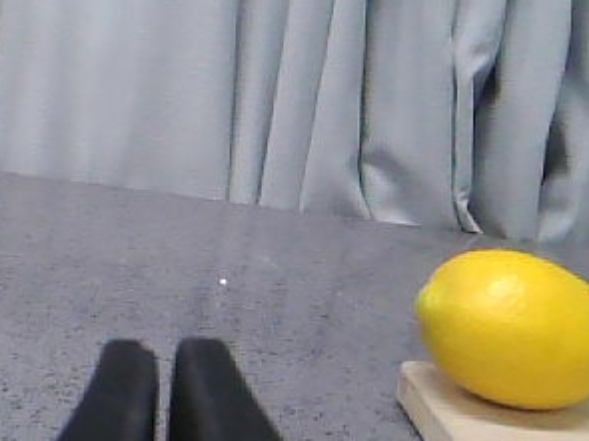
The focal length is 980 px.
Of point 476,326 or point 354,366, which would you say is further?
point 354,366

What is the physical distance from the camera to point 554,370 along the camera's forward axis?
41.9cm

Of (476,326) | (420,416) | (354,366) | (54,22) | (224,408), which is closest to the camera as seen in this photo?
(224,408)

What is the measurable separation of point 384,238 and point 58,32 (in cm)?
29.6

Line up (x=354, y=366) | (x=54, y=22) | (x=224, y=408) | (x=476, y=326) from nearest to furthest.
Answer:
(x=224, y=408), (x=476, y=326), (x=354, y=366), (x=54, y=22)

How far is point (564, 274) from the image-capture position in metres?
0.438

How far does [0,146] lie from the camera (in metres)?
0.760

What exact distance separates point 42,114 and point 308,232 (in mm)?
229

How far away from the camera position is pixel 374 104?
31.14 inches

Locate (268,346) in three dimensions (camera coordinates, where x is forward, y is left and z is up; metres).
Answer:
(0.513, 0.014, -0.064)

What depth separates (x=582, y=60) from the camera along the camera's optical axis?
802 millimetres

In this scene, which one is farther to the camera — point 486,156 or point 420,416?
point 486,156

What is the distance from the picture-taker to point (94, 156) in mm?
770

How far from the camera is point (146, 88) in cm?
75.5

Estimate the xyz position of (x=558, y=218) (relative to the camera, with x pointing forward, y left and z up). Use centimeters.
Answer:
(83.0, -20.9, 0.3)

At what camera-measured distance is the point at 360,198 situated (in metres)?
0.809

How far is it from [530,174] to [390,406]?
38.4cm

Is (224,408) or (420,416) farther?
(420,416)

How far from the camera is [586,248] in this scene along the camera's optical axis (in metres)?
0.837

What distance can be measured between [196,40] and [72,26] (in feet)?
0.324

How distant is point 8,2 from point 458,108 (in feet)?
1.173

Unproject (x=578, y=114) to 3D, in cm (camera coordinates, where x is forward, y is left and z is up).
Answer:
(81.1, -22.1, 8.5)

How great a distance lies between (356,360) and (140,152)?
0.320m
